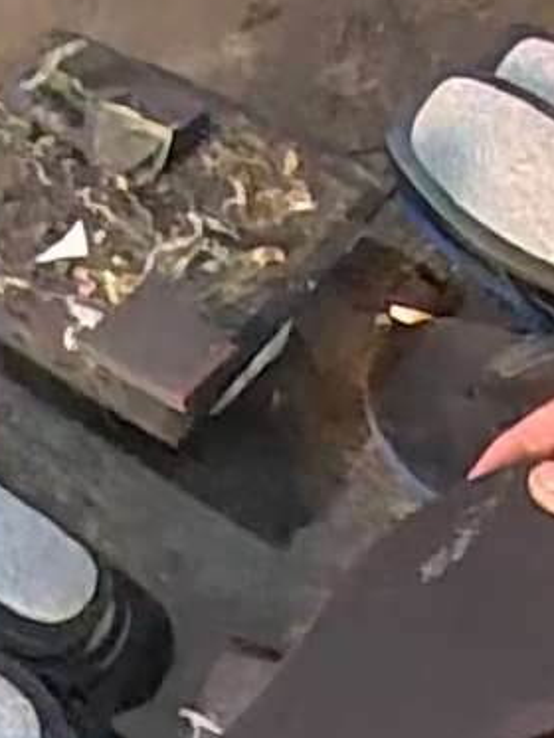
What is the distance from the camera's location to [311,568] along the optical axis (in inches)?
23.77

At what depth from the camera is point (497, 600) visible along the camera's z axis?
415mm

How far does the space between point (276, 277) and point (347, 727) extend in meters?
0.248

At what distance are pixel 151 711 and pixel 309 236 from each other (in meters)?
0.228

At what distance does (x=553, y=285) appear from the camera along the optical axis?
660mm

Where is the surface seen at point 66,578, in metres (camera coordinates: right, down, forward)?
(-0.088, 0.087, 0.525)

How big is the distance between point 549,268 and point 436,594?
292mm

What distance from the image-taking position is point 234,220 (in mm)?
591

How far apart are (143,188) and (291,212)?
0.074 meters

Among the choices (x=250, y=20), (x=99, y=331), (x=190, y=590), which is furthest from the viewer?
(x=250, y=20)

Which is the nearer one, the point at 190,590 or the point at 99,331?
the point at 99,331

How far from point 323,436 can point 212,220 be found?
14.0cm

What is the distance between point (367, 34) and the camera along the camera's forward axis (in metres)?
0.885

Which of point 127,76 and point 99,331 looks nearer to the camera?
point 99,331

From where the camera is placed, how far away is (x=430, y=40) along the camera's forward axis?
0.903m

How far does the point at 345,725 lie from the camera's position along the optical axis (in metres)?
0.363

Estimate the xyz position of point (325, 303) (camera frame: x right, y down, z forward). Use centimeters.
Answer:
(2.8, -3.8, 71.5)

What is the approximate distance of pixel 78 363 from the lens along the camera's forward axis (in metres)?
0.536

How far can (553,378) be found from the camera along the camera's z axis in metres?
0.638

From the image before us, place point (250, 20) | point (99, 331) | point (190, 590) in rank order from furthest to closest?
point (250, 20), point (190, 590), point (99, 331)

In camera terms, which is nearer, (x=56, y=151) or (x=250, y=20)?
(x=56, y=151)

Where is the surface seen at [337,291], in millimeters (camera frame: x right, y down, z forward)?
(36, -46, 721)
